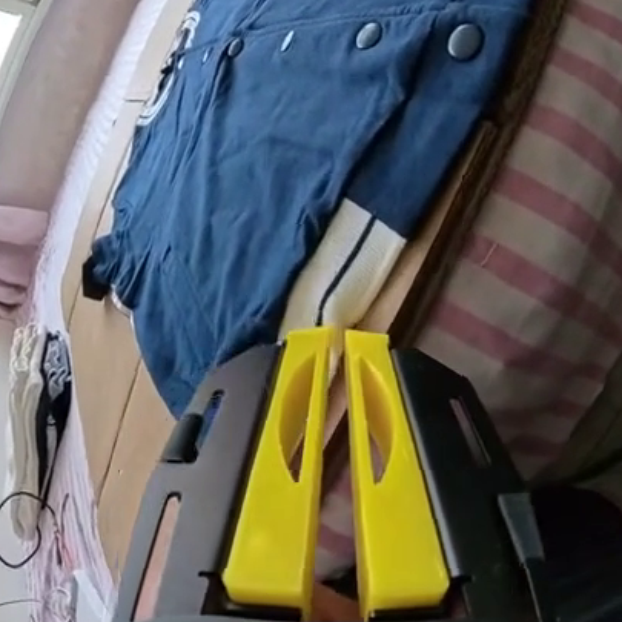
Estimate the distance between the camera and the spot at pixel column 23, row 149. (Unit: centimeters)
209.9

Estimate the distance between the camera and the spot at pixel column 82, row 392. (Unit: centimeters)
74.9

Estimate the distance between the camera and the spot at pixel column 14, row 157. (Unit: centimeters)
208.5

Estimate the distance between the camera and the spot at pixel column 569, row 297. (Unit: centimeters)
24.6

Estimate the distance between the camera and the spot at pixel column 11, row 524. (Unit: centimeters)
94.8

